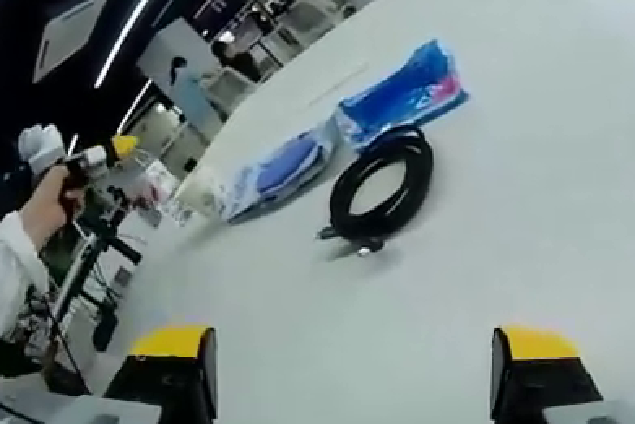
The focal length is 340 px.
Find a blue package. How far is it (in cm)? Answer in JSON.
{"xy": [423, 90], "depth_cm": 32.7}
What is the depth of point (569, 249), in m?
0.14
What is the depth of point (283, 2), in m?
2.67
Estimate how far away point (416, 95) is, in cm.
33.0
